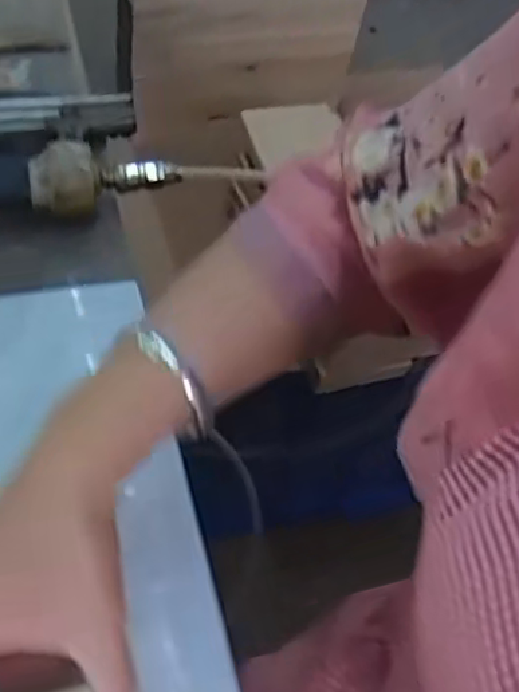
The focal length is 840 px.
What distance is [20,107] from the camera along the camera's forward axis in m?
0.635

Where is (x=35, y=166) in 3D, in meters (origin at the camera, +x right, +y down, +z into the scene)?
(-0.157, -0.125, 0.568)

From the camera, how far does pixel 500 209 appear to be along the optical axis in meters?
0.302

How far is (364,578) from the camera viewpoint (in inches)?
41.34

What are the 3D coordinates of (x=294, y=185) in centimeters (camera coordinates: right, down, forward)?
(1.6, -7.8, 40.9)

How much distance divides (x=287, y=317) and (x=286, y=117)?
601 mm

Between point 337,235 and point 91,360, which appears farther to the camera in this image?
point 91,360

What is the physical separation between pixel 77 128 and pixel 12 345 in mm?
203

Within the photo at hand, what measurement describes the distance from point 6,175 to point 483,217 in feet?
1.288

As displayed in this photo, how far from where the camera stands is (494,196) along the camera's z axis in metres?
0.300

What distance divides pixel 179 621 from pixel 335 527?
67.7cm

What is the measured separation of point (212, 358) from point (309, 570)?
70.8 cm

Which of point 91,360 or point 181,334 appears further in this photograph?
point 91,360

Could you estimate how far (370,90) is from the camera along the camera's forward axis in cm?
114.0

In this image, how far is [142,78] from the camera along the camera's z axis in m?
0.992

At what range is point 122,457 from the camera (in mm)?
383

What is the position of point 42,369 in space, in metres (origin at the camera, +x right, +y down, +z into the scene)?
(-0.136, 0.015, 0.512)

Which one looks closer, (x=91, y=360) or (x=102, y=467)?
(x=102, y=467)

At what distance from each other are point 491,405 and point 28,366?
318mm

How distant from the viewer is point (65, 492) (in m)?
0.372

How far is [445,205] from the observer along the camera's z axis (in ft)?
1.049
